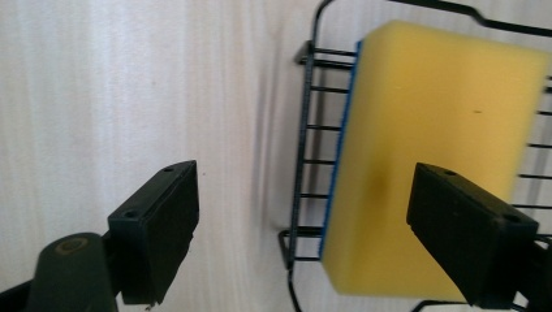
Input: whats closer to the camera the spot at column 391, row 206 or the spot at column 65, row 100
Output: The spot at column 391, row 206, by the look of it.
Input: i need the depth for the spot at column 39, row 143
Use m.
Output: Maybe 0.157 m.
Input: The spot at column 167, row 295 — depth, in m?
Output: I'd estimate 0.183 m.
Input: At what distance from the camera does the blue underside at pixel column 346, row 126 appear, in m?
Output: Its depth is about 0.130 m.
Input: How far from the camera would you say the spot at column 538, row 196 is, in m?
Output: Its depth is about 0.207 m.
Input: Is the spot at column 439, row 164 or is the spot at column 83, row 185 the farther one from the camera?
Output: The spot at column 83, row 185, by depth.
